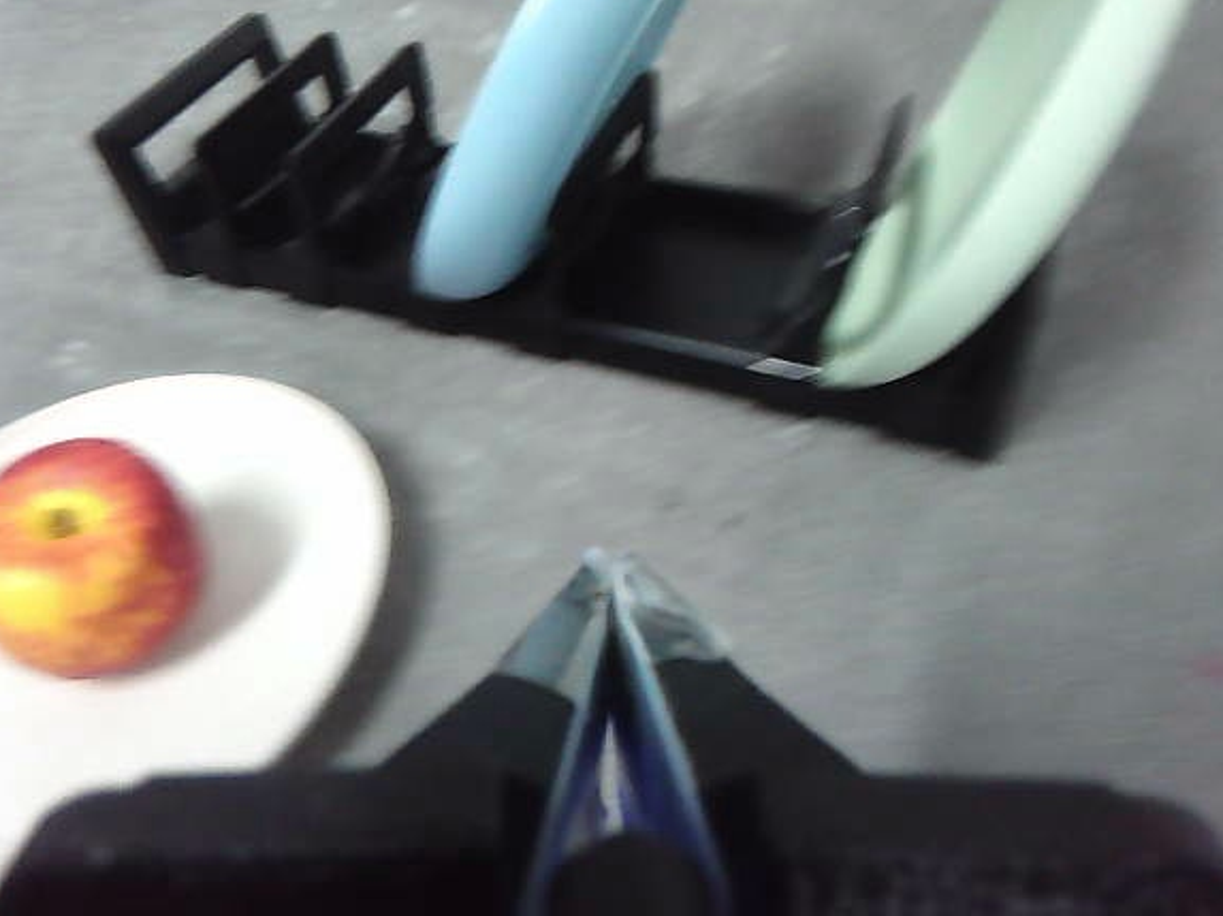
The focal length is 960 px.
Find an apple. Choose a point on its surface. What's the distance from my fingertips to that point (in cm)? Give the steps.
Where the fingertips would meet: at (611, 586), depth ≈ 13.4 cm
Apple: at (75, 554), depth ≈ 28.7 cm
Ahead = object depth - fingertip depth = 28.7 - 13.4 = 15.3 cm
Right of the fingertips ≈ -15.9 cm
Down from the fingertips ≈ 2.0 cm
Total distance = √(ahead² + right² + down²) = √(15.3² + (-15.9)² + 2.0²) = 22.2 cm
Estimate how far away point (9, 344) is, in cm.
45.7
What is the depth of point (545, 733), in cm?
8.6
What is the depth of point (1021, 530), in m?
0.333
